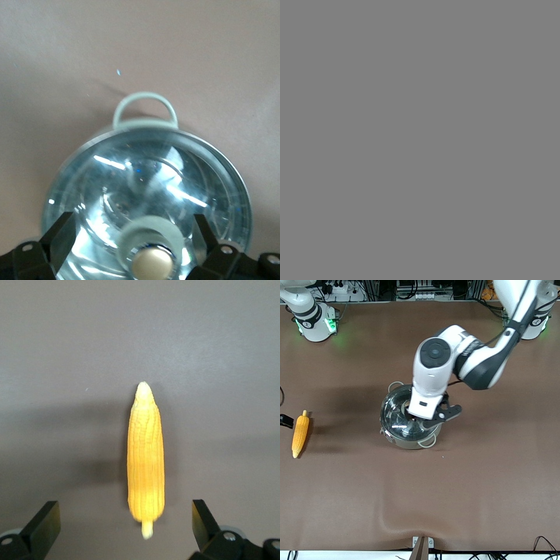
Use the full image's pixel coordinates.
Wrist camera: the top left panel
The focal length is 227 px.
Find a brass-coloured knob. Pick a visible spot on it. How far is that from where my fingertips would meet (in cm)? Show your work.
Where the fingertips would meet: at (133, 227), depth ≈ 16.4 cm
Brass-coloured knob: at (150, 262), depth ≈ 19.7 cm
Ahead = object depth - fingertip depth = 19.7 - 16.4 = 3.3 cm
Right of the fingertips ≈ 1.3 cm
Down from the fingertips ≈ 4.3 cm
Straight-line distance = √(ahead² + right² + down²) = √(3.3² + 1.3² + 4.3²) = 5.6 cm
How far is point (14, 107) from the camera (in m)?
0.358
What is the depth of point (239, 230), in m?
0.272
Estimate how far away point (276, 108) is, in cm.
38.2
